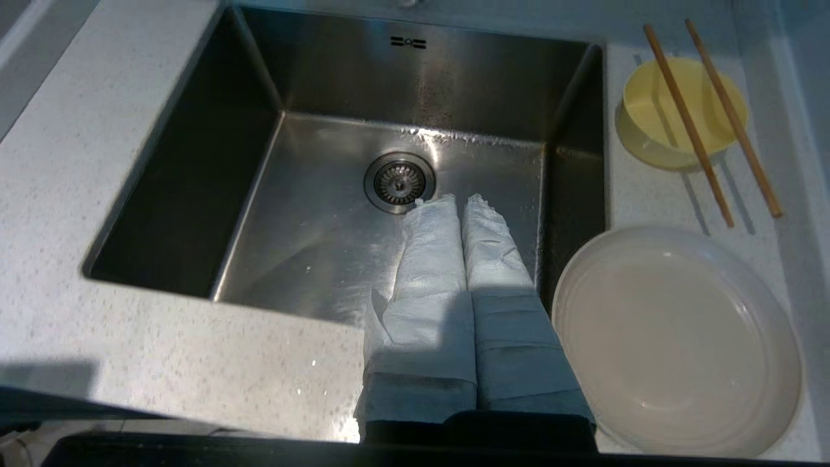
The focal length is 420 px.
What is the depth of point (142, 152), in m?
0.467
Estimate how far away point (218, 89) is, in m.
0.571
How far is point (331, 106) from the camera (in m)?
0.705
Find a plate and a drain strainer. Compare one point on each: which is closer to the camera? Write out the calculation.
Plate: at (672, 328), depth ≈ 35.7 cm
Drain strainer: at (399, 180), depth ≈ 67.8 cm
Compare the depths: 35.7 < 67.8
Closer to the camera: plate
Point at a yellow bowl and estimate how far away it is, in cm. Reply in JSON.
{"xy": [652, 133], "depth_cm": 38.9}
